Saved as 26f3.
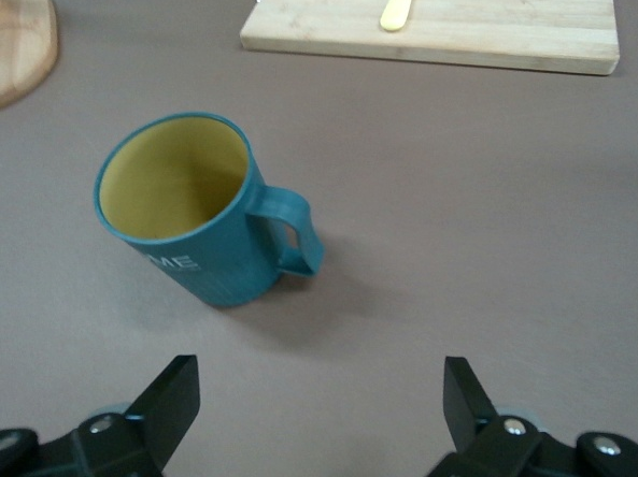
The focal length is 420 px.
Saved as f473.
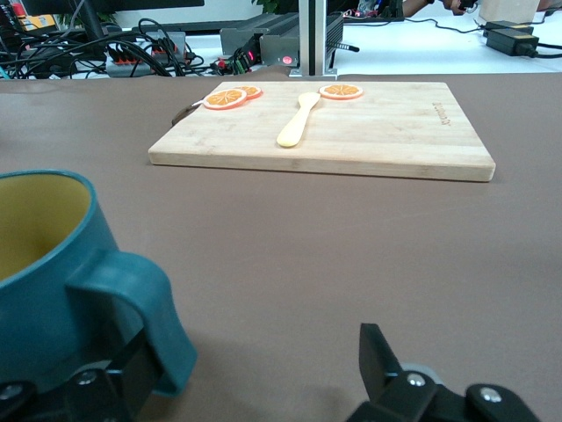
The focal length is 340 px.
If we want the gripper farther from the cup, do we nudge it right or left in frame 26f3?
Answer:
right
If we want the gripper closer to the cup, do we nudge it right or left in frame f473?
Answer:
left
